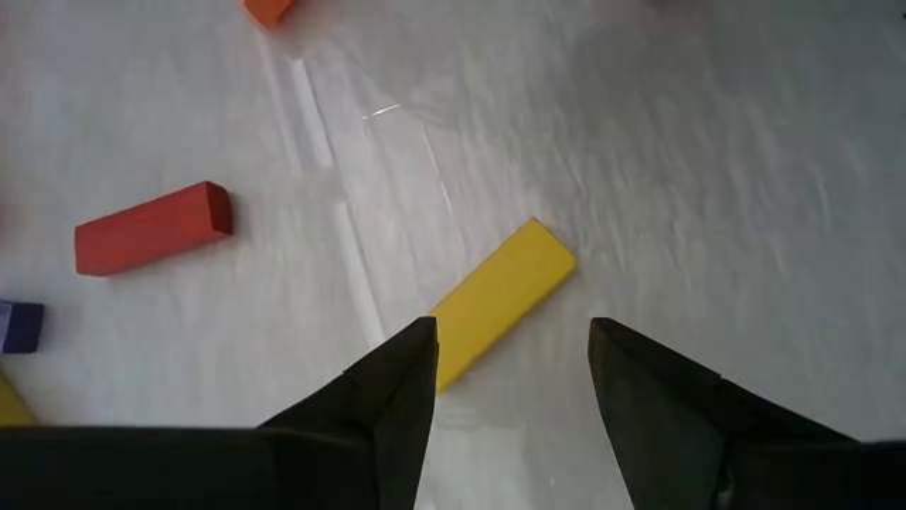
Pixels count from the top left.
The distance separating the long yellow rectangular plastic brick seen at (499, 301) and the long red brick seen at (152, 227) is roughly 6.5 in.
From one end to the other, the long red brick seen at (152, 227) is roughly 3.1 in.
